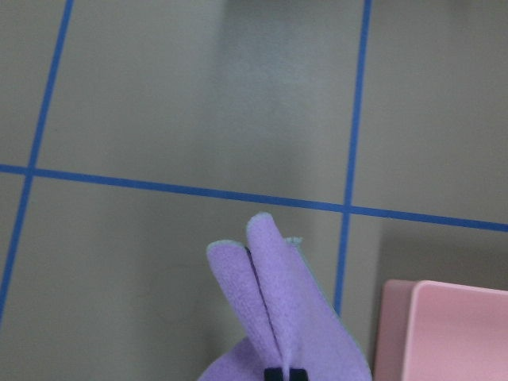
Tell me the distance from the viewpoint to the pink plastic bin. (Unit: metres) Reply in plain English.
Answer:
It's 0.441 m away.
